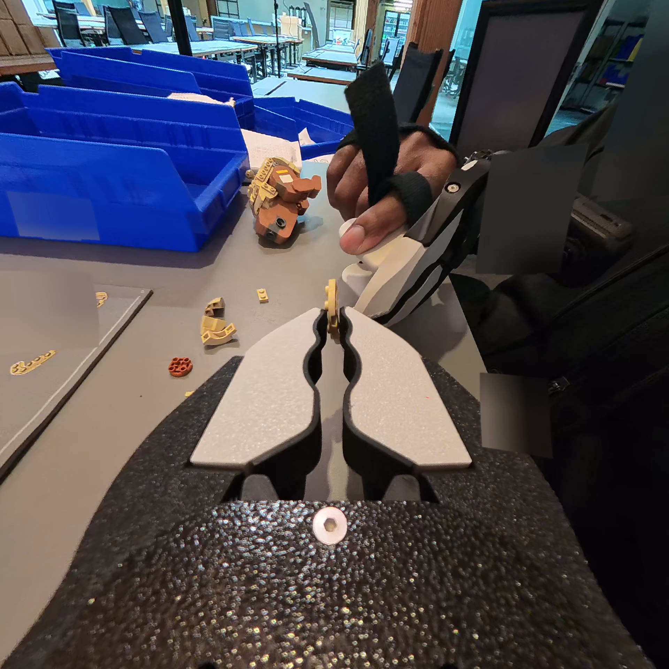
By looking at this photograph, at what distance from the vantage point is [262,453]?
2.54 inches

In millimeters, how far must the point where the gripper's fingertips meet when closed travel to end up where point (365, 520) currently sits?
103

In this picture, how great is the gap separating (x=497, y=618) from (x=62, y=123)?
0.619 m

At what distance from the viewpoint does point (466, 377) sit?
8.92 inches

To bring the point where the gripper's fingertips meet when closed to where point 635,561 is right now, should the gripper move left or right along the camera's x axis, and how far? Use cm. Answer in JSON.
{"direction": "right", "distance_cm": 18.0}

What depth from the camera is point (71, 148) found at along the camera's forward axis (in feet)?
0.755

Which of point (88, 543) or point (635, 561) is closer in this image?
point (88, 543)

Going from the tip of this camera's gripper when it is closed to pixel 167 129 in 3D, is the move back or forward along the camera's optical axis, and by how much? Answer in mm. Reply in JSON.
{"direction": "forward", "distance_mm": 245}

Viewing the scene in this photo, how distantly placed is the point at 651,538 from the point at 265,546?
0.786 feet

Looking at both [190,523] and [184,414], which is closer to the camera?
[190,523]

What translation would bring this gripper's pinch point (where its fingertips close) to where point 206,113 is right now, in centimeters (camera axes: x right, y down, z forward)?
(-17.1, -28.5, 23.2)

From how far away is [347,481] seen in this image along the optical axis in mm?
167

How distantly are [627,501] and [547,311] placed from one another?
5.61 inches

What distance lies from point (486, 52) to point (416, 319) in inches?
31.78

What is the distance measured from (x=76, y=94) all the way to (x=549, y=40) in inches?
33.28

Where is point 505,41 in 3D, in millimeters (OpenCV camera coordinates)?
(381, -651, 624)

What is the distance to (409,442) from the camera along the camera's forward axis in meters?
0.067

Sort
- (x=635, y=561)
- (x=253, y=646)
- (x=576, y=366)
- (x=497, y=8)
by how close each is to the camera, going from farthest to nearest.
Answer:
(x=497, y=8) → (x=576, y=366) → (x=635, y=561) → (x=253, y=646)

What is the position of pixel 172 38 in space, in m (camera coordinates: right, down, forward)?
(-2.494, -4.567, 4.325)

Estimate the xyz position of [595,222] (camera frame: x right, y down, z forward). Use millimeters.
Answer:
(156, -67, 168)

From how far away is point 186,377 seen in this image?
0.204 metres

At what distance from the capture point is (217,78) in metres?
0.635

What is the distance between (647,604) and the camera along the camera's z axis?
160 millimetres

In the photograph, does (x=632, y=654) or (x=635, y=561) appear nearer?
(x=632, y=654)

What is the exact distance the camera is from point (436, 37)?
1204mm

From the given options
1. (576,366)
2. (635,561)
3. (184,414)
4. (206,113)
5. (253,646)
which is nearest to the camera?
(253,646)

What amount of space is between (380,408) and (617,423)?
20.5 centimetres
